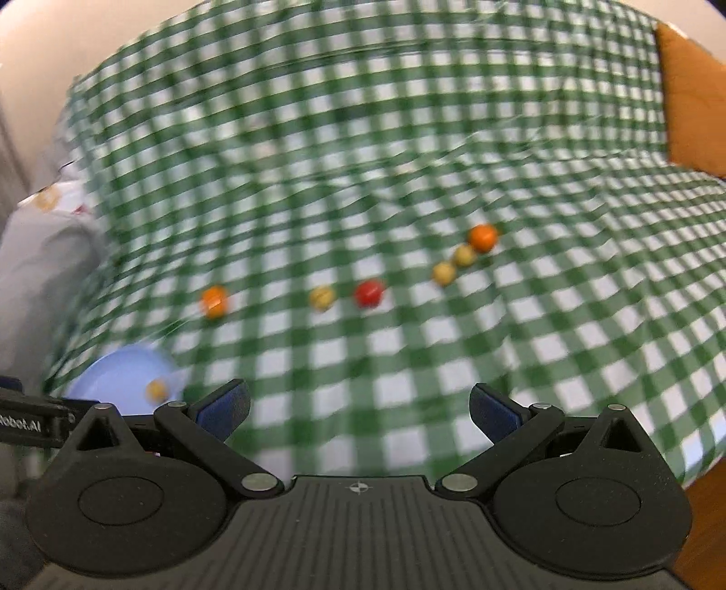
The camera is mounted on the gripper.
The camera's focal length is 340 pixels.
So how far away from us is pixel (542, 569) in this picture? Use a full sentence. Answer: Pixel (542, 569) appears at a camera distance of 33 mm.
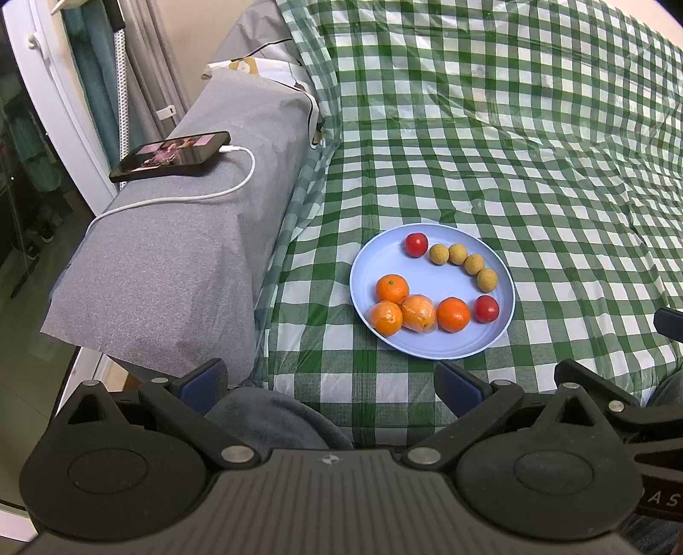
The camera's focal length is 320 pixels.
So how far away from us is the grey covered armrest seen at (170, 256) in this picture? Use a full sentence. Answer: The grey covered armrest seen at (170, 256) appears at a camera distance of 252 mm.
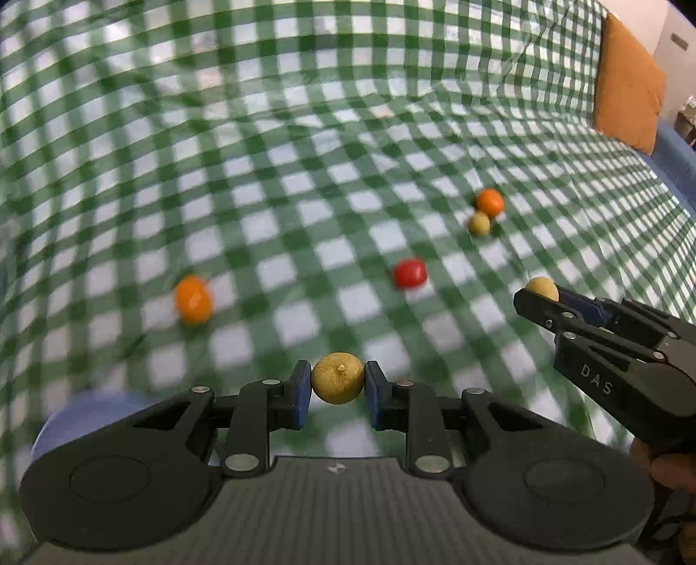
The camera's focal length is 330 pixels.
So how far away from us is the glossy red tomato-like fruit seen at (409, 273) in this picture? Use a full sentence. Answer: The glossy red tomato-like fruit seen at (409, 273) appears at a camera distance of 292 mm.
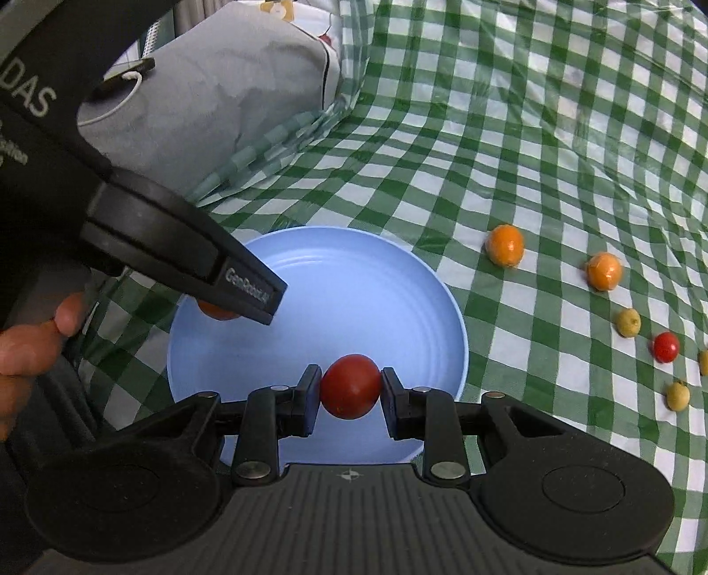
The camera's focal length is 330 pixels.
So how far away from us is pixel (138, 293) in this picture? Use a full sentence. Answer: Pixel (138, 293) appears at a camera distance of 237 mm.
